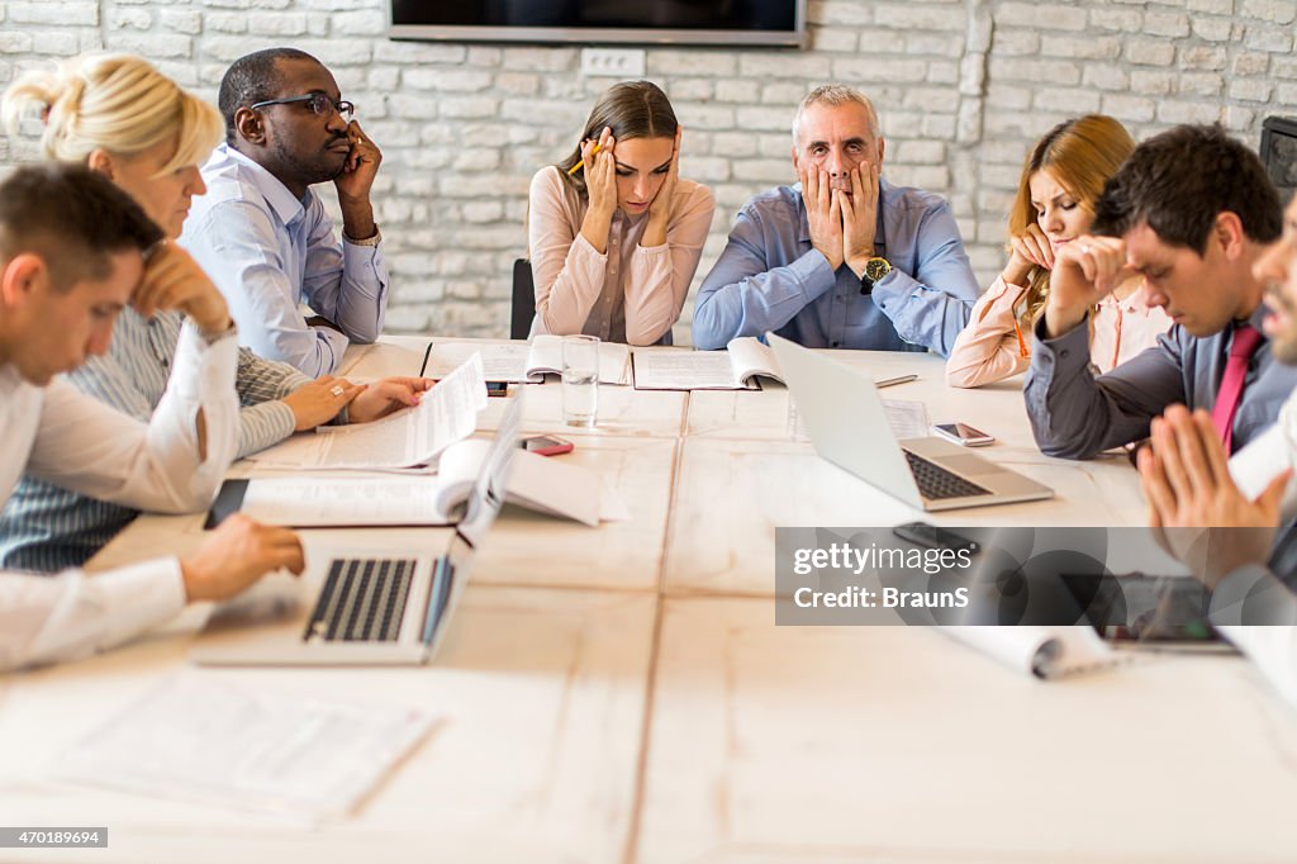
the laptop keyboard located at (361, 601) ↔ the black eyeglasses located at (316, 104) distance (m) = 1.25
the spot at pixel (706, 560) observed depth (m) = 2.01
the silver laptop located at (364, 590) vs the black eyeglasses nearer = silver laptop
the laptop keyboard located at (361, 601) depth (from camera) (m) = 1.85
